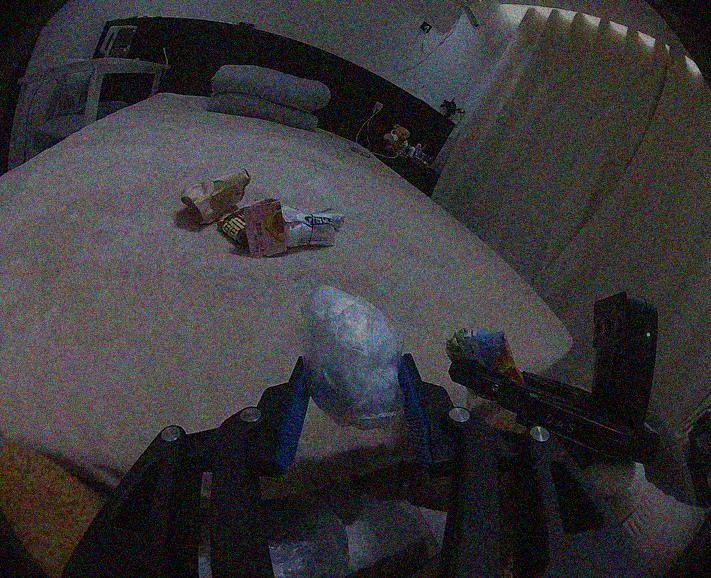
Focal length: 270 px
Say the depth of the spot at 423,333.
13.2 inches

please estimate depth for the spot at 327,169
26.1 inches

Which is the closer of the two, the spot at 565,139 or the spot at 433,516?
The spot at 433,516

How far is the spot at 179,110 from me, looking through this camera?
31.1 inches

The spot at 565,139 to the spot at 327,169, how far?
59.2 inches

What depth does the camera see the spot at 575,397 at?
6.0 inches

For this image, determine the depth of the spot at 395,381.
4.2 inches

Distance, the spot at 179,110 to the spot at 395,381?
52.5 inches

